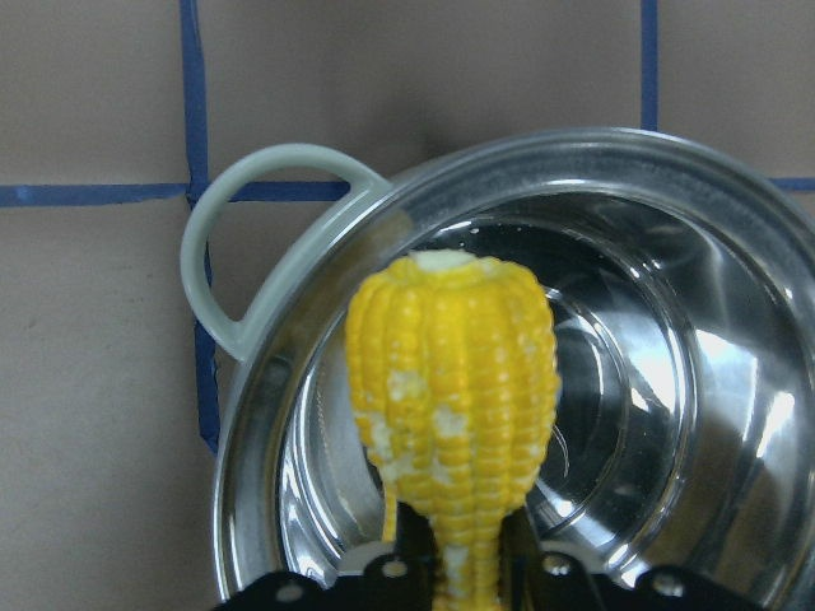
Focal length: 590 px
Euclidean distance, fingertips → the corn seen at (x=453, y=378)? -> The fingertips are 5.1 cm from the corn seen at (x=453, y=378).
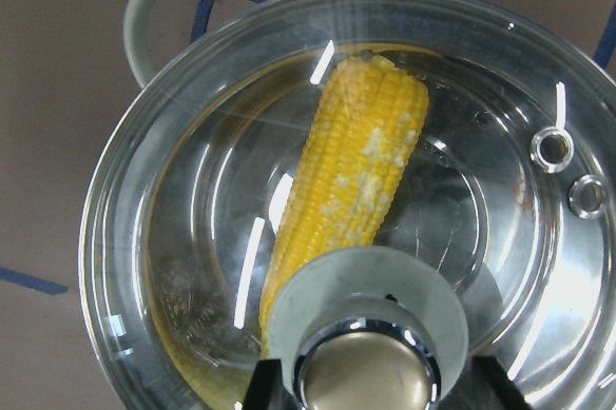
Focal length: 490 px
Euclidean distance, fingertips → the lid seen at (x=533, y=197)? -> The fingertips are 15.2 cm from the lid seen at (x=533, y=197).
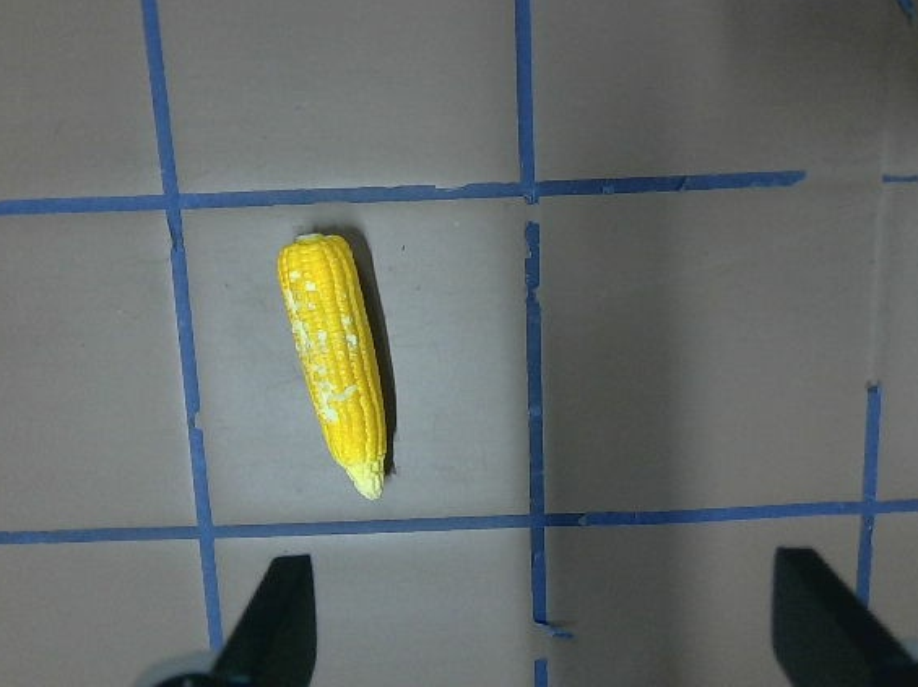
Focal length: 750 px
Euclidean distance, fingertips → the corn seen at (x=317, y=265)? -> The fingertips are 33.3 cm from the corn seen at (x=317, y=265).
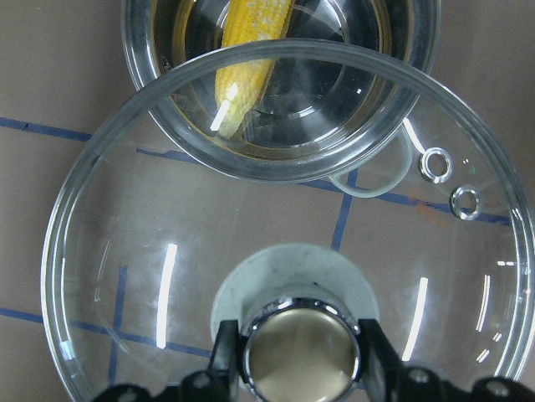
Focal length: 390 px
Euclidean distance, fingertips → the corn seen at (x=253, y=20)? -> The fingertips are 26.5 cm from the corn seen at (x=253, y=20).
